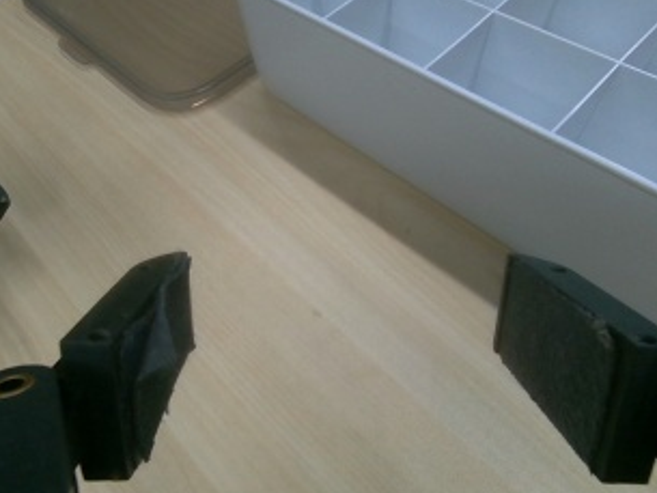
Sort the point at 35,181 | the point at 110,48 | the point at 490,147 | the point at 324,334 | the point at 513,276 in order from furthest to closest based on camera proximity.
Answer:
the point at 110,48 → the point at 35,181 → the point at 324,334 → the point at 490,147 → the point at 513,276

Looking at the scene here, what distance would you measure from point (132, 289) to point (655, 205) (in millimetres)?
150

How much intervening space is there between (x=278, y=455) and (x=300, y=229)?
10.6 centimetres

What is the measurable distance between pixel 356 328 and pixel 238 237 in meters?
0.08

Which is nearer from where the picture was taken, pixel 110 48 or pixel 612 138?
pixel 612 138

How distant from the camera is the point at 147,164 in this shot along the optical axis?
0.27 m

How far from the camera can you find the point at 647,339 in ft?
0.23

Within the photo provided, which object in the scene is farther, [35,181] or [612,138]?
[35,181]

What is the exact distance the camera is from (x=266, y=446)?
18.6 centimetres

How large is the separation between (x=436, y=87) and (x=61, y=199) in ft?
0.68

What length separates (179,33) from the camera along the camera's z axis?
32.4 cm

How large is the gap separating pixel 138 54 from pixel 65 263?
6.41 inches

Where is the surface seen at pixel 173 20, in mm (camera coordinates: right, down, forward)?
(-112, -164, 332)

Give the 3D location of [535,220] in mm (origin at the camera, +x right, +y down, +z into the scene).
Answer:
(82, -10, 192)

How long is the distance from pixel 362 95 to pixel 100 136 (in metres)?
0.17

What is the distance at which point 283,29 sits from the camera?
0.22 meters

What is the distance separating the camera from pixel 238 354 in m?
0.21

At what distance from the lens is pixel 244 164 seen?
0.26m

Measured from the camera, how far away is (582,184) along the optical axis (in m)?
0.16

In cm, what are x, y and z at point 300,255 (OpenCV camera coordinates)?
(-1.4, 0.4, 23.0)

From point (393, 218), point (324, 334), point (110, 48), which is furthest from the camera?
point (110, 48)

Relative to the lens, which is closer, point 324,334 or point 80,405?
point 80,405

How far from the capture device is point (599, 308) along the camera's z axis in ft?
0.25
